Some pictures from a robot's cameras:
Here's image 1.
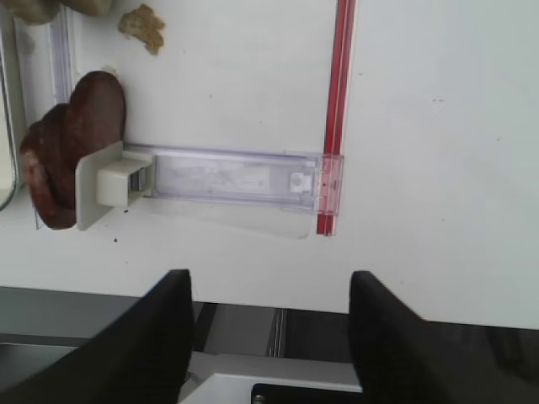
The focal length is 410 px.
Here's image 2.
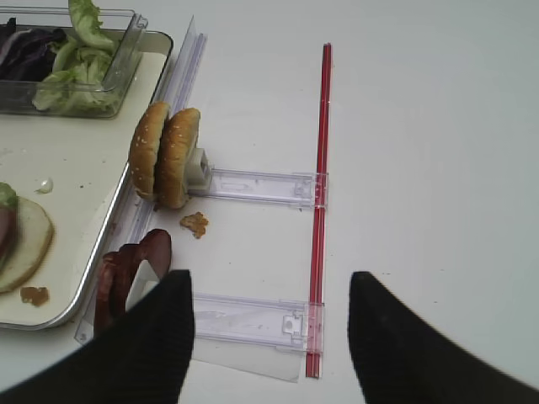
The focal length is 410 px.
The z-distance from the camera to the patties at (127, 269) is 29.5 cm.
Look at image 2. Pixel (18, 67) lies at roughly 44.9 cm from the camera.
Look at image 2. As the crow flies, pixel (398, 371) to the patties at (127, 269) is 25.2 cm.
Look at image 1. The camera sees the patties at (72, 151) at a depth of 20.3 cm.
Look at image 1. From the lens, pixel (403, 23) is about 22.9 cm away.
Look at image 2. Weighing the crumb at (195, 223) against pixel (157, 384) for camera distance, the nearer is pixel (157, 384).
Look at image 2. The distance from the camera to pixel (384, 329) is 8.7 cm.
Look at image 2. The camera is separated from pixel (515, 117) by 44.9 cm.
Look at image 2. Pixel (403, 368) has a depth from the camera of 7.6 cm.
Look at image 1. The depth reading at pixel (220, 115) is 24.8 cm.
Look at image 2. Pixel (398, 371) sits 7.9 cm from the camera.
